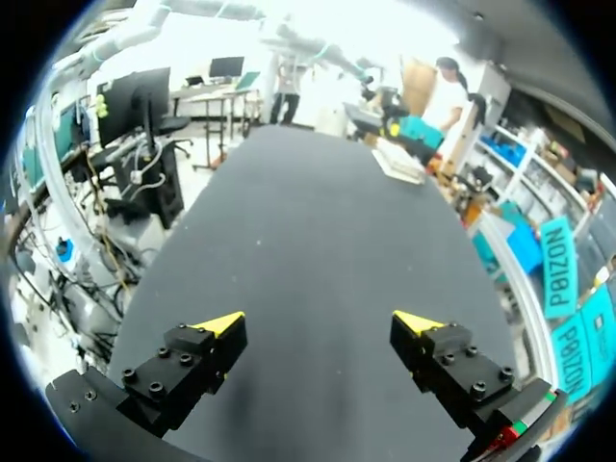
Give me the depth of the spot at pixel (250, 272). 26.4 cm
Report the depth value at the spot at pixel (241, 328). 10.4 cm
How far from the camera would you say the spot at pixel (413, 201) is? 52.1 cm
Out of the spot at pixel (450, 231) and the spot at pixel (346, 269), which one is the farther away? The spot at pixel (450, 231)
